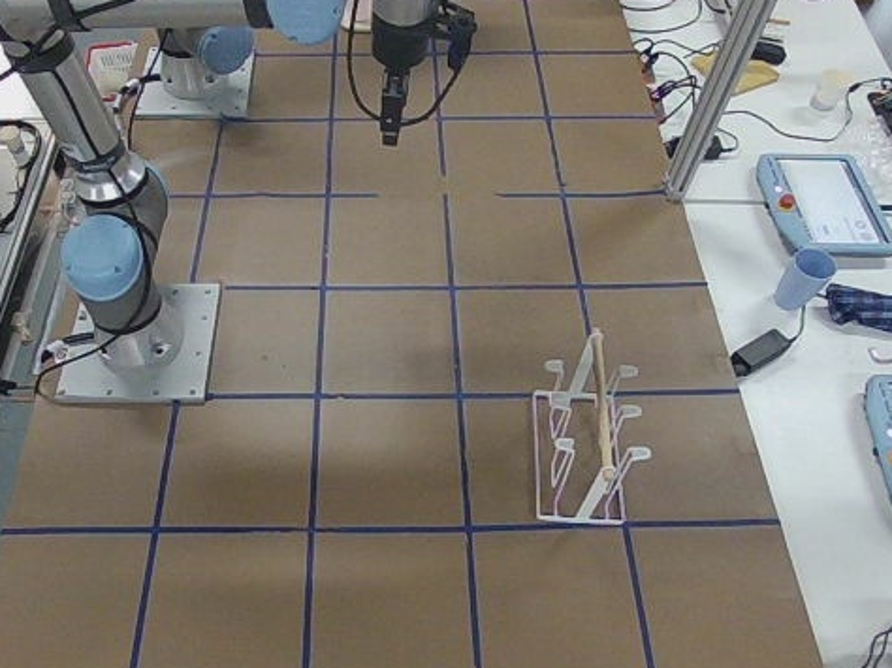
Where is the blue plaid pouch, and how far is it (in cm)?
(879, 313), 131.0 cm
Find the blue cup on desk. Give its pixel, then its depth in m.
(812, 268), 1.312 m
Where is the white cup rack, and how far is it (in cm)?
(578, 450), 111.8 cm
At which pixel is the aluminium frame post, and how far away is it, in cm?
(746, 31), 110.7 cm
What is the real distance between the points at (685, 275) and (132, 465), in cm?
104.7
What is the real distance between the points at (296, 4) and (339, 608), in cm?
74.6
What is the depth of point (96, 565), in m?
1.036
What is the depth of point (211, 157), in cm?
147.9
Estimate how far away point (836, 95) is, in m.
1.622
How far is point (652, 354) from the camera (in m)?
1.217
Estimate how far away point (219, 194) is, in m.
1.419
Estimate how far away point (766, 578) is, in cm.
101.4
